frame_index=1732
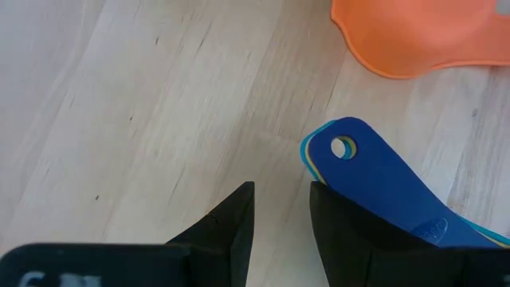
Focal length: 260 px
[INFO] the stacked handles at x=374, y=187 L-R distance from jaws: right: 1.4 inches
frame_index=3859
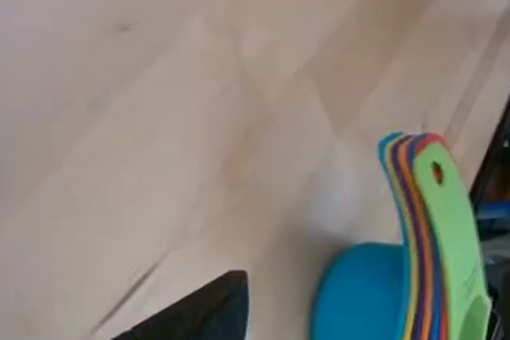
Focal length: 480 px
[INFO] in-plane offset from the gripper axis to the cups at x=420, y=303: right: 1.2 inches and down: 2.3 inches
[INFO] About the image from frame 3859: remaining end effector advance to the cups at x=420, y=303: 3.6 inches
